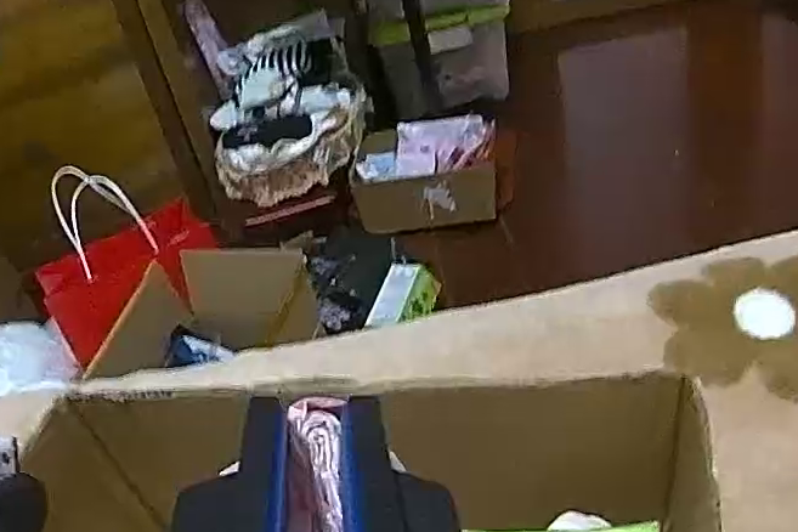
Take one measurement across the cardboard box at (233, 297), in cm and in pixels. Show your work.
Physical span ~ 22.4 cm
Edge pixels: (118, 320), (310, 283)
Span in the image = sqrt((310 - 118)**2 + (320 - 283)**2) = 196 px
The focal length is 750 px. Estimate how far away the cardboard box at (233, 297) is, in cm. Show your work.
Distance from the camera = focal length * physical span / span in the image = 750 * 22.4 / 196 = 85.7 cm
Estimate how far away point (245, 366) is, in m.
0.460
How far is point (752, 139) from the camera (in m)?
1.289
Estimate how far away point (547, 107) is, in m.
1.570
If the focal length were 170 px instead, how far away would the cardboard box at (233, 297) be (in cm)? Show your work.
Distance from the camera = focal length * physical span / span in the image = 170 * 22.4 / 196 = 19.4 cm
